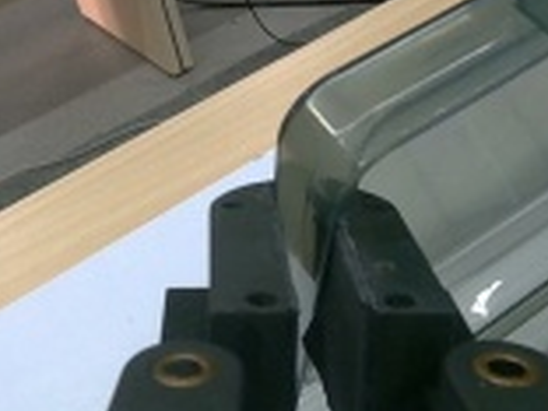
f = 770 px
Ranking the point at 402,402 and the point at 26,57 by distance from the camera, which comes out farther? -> the point at 26,57
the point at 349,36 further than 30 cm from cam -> yes
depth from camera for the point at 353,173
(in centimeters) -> 9.2 cm
